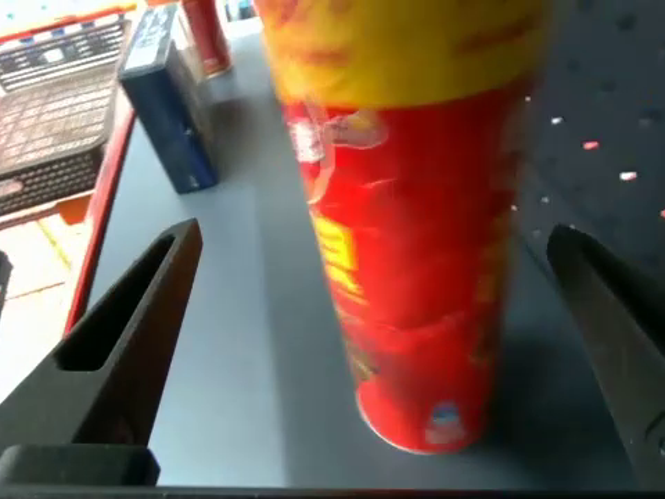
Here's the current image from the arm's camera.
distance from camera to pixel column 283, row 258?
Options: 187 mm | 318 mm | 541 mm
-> 318 mm
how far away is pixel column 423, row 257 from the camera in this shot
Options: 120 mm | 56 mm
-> 120 mm
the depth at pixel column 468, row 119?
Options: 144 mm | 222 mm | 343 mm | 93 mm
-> 93 mm
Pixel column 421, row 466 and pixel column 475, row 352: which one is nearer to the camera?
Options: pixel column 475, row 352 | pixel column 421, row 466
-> pixel column 475, row 352
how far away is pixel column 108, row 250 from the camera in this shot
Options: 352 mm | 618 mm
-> 352 mm
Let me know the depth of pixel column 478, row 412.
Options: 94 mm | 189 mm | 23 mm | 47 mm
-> 189 mm
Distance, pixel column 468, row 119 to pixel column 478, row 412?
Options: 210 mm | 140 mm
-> 140 mm
